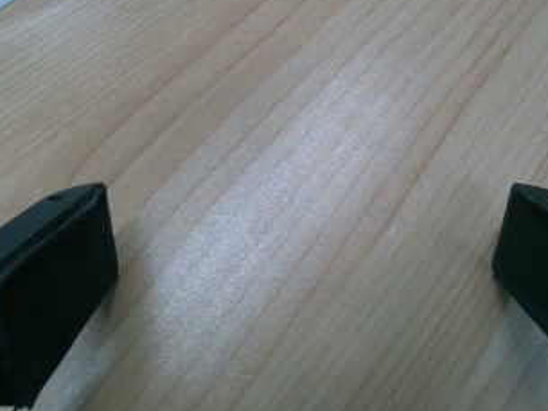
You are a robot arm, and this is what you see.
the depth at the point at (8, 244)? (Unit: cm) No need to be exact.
approximately 6 centimeters
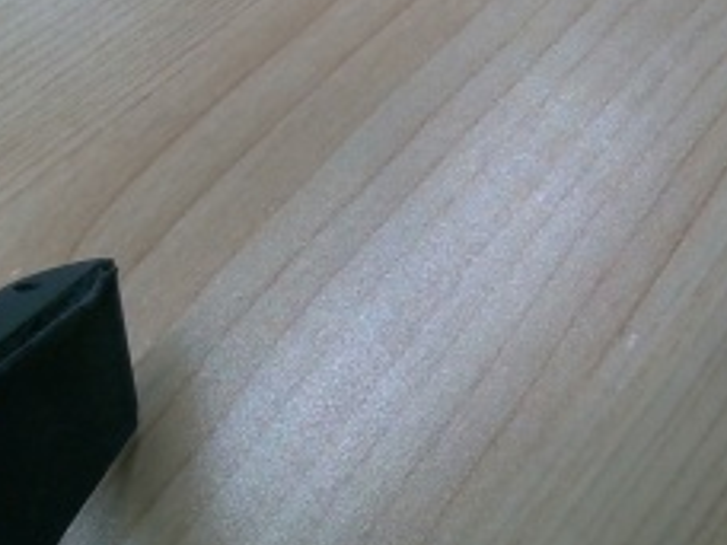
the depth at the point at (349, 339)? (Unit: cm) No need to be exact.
approximately 10 centimeters
